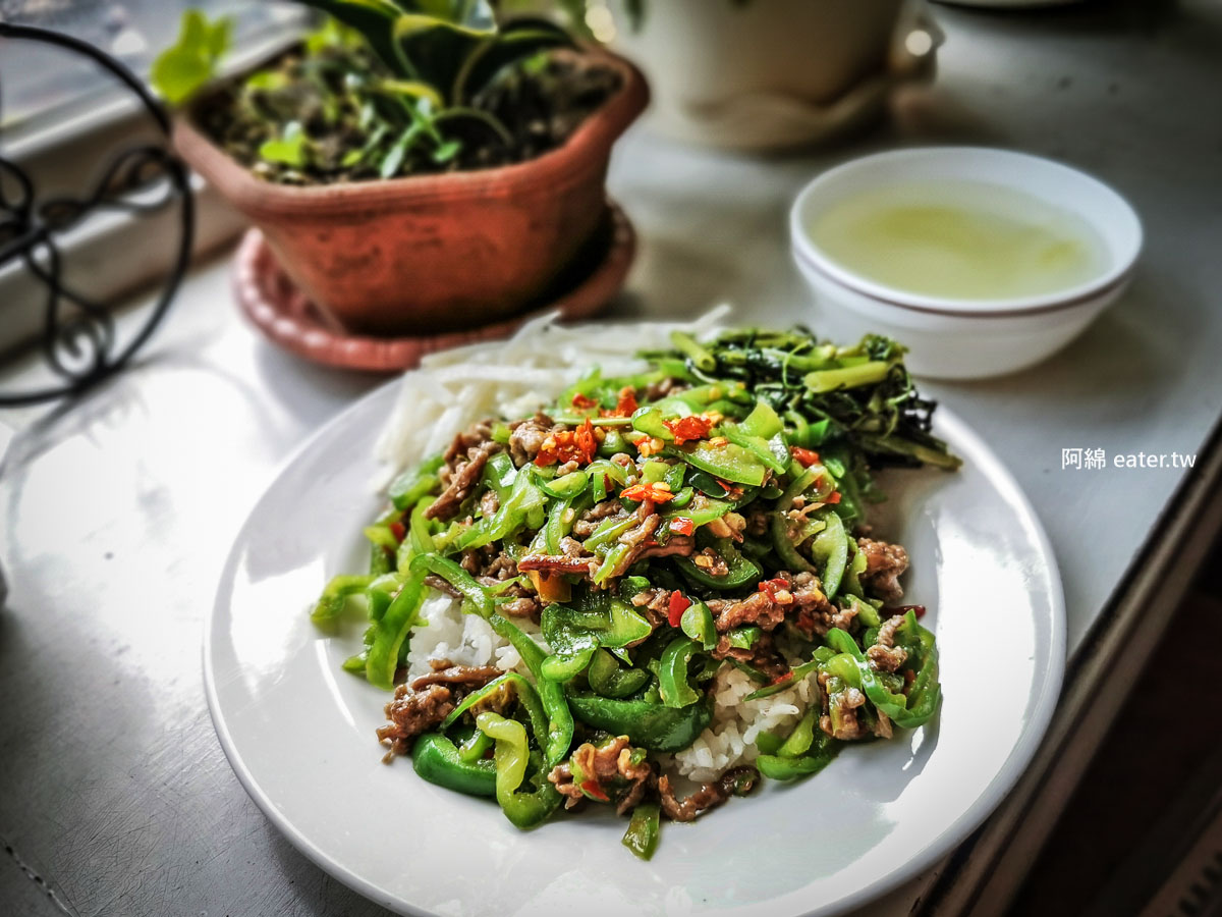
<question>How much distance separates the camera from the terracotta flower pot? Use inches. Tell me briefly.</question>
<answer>18.3 inches from the camera.</answer>
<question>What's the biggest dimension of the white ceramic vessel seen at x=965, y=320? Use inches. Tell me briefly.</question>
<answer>Somewhere around 4.9 inches.</answer>
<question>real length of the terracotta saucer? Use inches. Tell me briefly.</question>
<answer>6.1 inches, roughly.</answer>
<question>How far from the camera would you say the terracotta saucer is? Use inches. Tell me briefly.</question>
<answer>Around 19.2 inches.</answer>
